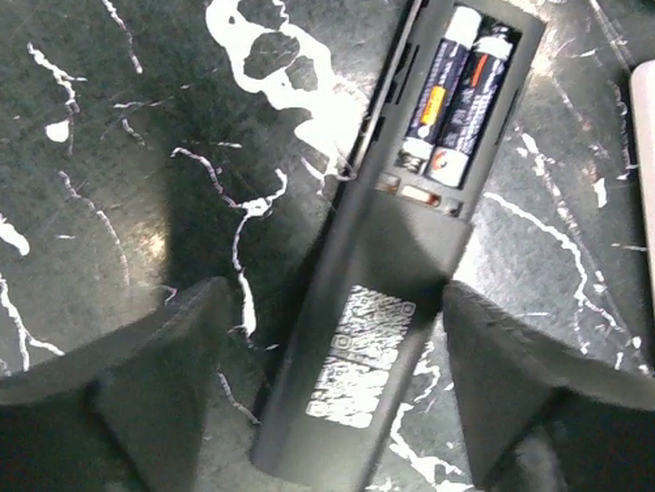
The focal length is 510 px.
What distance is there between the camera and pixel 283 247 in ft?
0.502

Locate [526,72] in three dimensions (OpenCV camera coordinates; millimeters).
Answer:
(55, -48, 137)

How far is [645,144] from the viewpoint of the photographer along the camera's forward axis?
0.494 ft

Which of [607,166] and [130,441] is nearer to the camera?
[130,441]

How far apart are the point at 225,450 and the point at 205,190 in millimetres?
83

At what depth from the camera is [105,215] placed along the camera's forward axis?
146mm

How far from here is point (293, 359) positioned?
0.151 metres

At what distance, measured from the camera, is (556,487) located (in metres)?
0.072

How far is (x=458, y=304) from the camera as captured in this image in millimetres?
129

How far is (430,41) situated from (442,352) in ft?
0.313

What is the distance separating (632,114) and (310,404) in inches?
5.26

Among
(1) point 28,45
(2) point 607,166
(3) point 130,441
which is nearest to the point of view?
(3) point 130,441

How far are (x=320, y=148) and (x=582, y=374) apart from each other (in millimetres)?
94

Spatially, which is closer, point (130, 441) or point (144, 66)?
point (130, 441)

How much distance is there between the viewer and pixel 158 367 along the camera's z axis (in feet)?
0.310

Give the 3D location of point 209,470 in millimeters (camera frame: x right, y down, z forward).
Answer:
(-38, 72, 166)

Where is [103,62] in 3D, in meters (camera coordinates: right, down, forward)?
(-0.061, -0.050, 0.137)

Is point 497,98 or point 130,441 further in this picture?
point 497,98

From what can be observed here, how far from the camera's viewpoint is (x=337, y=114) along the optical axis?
147mm

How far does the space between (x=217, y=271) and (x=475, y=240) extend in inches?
3.13

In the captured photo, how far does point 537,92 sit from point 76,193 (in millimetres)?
138

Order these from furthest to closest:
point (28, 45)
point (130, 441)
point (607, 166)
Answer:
point (607, 166) > point (28, 45) > point (130, 441)

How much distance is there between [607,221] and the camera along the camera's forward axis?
162 mm
